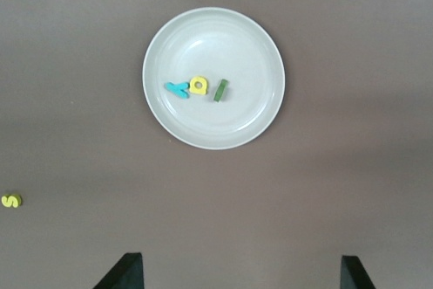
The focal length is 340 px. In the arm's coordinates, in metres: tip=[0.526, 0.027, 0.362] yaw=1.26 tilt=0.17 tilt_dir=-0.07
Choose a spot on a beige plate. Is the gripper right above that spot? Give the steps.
Beige plate: at (247, 43)
Going straight down, the gripper lands at: (247, 112)
Offset right in the picture ~ 0.003 m
Offset up in the picture ~ 0.101 m
Picture right, in the arm's axes = (cos(yaw), sin(yaw)) = (cos(1.26), sin(1.26)) = (0.306, 0.952)
Picture up, in the arm's axes = (-sin(yaw), cos(yaw)) = (-0.952, 0.306)
Move = offset right * picture right + offset up * picture up = 0.003 * (0.306, 0.952) + 0.101 * (-0.952, 0.306) = (-0.095, 0.034) m
Goal = tip + move = (0.526, 0.027) + (-0.095, 0.034) = (0.431, 0.061) m
Distance to move = sqrt((-0.095)**2 + 0.034**2) = 0.101 m
Lined up (within 0.02 m)? 0.101 >= 0.02, so no
